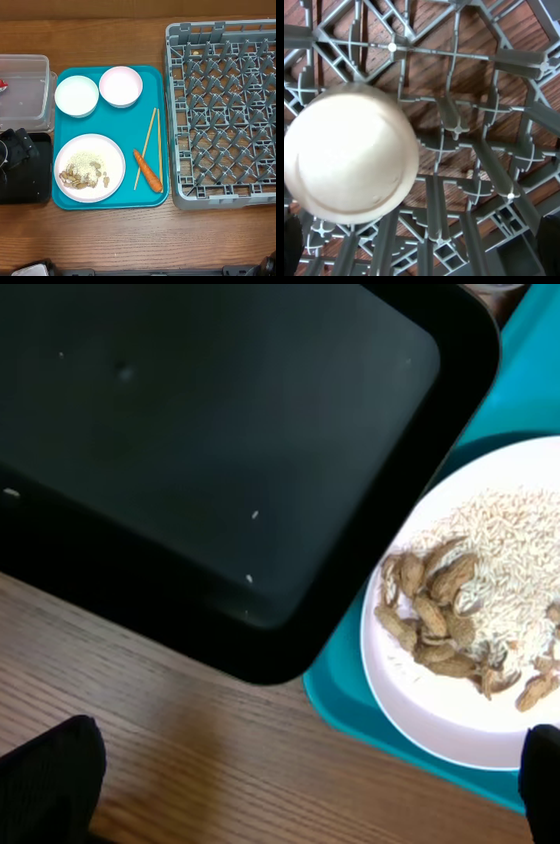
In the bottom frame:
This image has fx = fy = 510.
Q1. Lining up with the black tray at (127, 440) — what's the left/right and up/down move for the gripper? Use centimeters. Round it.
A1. left 9 cm, up 2 cm

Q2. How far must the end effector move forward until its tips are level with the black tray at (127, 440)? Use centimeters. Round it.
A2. 16 cm

